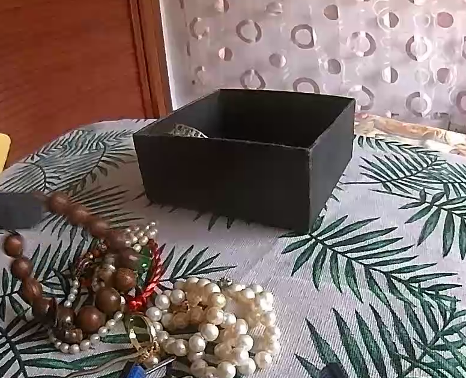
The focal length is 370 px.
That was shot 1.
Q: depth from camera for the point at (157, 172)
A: 26.0 centimeters
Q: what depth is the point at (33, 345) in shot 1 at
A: 16.0 centimeters
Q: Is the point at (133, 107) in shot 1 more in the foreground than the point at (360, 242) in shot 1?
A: no
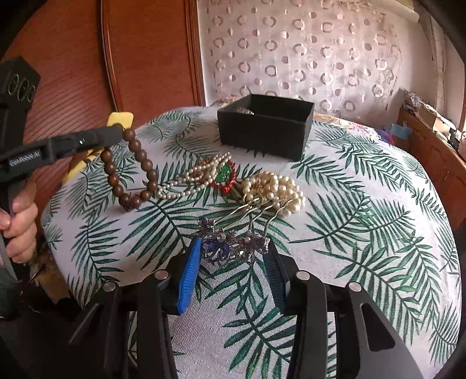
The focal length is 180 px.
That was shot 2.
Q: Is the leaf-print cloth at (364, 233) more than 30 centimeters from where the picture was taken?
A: no
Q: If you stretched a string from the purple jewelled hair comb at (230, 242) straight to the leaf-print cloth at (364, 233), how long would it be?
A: 13.6 centimeters
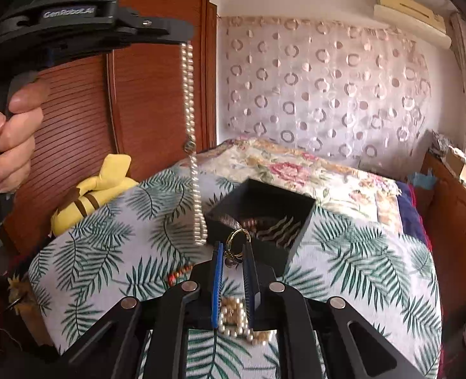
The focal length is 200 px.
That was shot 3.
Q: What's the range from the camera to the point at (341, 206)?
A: 84.4 centimeters
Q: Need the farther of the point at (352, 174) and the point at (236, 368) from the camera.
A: the point at (352, 174)
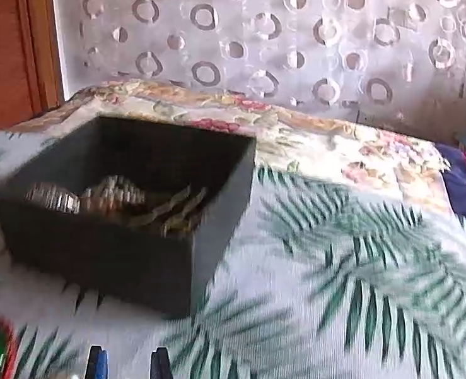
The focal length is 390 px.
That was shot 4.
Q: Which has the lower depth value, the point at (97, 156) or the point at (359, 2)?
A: the point at (97, 156)
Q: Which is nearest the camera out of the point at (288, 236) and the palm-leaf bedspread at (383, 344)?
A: the palm-leaf bedspread at (383, 344)
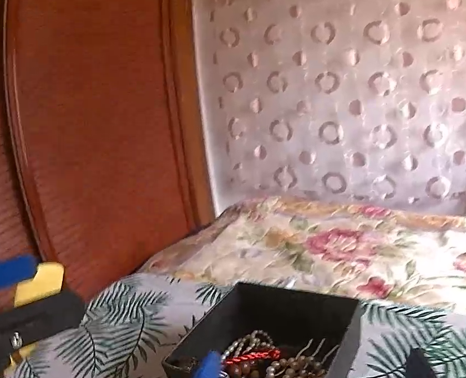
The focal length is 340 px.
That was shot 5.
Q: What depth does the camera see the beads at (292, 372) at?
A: 24.0 centimeters
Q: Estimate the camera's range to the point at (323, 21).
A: 188.3 centimeters
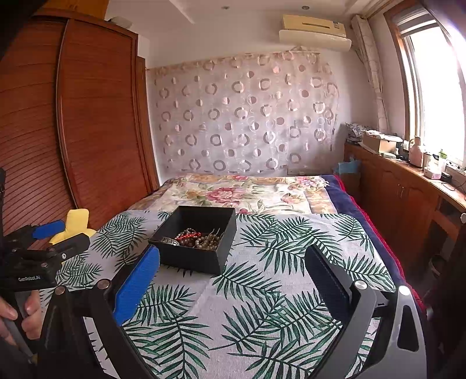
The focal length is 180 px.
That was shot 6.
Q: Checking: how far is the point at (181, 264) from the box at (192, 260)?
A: 3.1 centimeters
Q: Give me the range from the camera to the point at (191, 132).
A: 210.0 centimeters
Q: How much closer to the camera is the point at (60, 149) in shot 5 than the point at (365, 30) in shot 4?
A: 87.0 centimeters
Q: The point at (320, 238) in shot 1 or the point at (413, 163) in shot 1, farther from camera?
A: the point at (413, 163) in shot 1
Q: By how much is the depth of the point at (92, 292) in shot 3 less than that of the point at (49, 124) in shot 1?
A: 82.3 centimeters
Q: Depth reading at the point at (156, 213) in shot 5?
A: 132.6 centimeters
